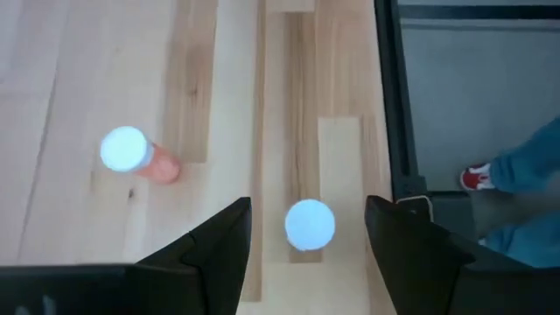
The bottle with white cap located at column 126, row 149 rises 6.2 centimeters from the tabletop.
